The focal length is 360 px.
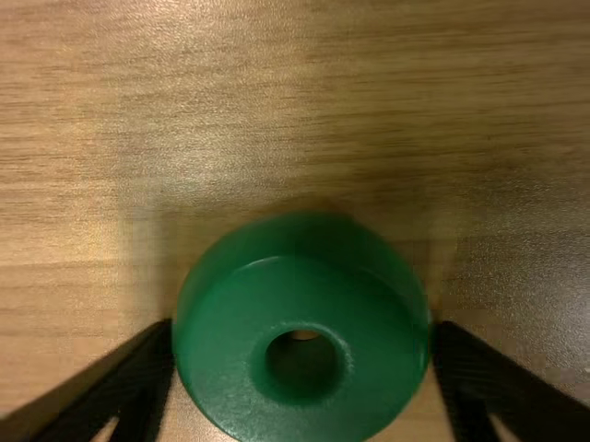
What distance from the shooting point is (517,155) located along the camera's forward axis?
0.08 meters

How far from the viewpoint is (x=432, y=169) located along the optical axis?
0.265 feet

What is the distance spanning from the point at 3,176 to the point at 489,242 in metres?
0.11

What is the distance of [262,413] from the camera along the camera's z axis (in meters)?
0.08

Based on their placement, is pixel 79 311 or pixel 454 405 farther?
pixel 79 311

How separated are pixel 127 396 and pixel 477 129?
8.6cm

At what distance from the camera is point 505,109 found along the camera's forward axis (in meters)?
0.08

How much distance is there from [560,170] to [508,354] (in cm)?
5.1

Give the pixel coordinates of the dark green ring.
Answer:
(217, 326)

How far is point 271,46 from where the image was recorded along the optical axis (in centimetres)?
7.2

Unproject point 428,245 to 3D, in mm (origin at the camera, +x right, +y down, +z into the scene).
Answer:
(31, 6, 87)

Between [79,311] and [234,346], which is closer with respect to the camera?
[234,346]

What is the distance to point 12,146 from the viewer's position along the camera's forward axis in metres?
0.08

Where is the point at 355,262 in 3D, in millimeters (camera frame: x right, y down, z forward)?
(11, 8, 69)

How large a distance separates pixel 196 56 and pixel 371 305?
2.37 inches

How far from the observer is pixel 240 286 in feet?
0.22

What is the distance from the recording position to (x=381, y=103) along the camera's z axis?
7.6cm
